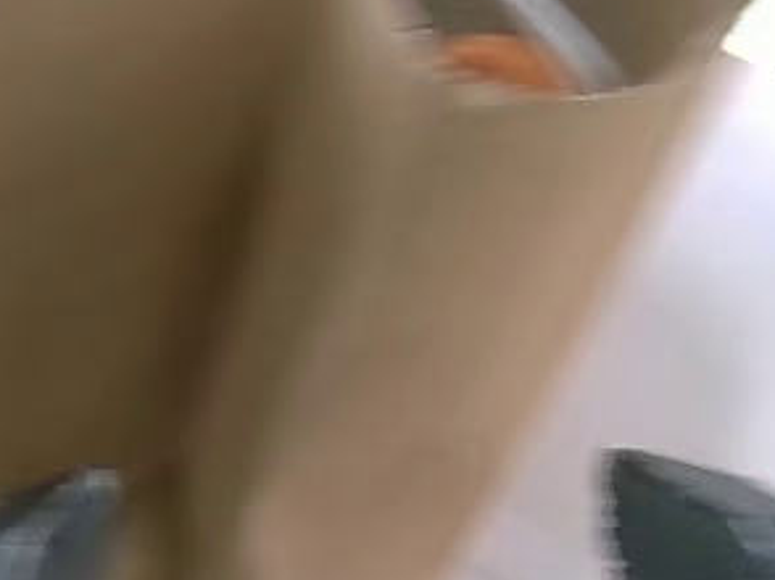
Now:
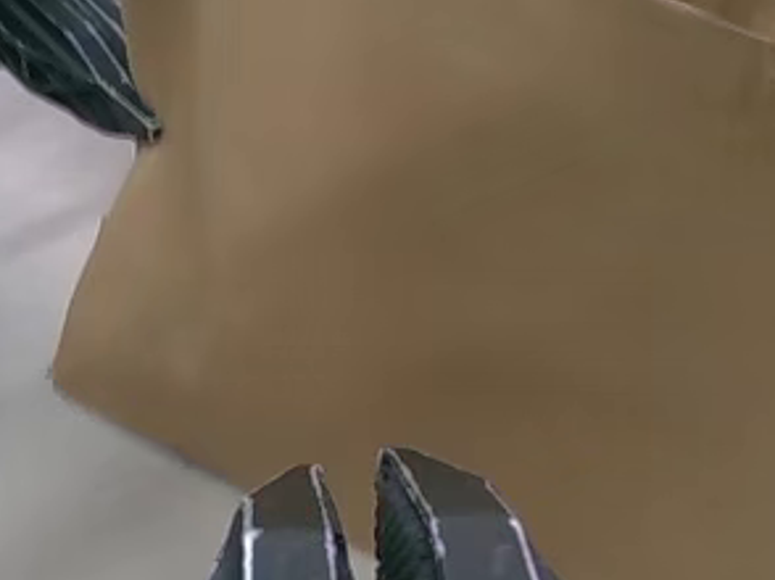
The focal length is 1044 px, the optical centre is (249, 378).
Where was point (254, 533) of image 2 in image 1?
on the gripper
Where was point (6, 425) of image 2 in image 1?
out of view
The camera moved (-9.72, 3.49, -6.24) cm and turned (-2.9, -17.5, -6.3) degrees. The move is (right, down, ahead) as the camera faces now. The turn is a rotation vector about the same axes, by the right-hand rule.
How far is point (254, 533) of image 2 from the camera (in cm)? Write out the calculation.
Same point in image 1: it moves with the camera, so can't triangulate
Estimated depth ~ 7.8 cm
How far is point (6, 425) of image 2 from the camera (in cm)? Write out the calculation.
Same point in image 1: out of view, so can't triangulate
Estimated depth ~ 26.5 cm
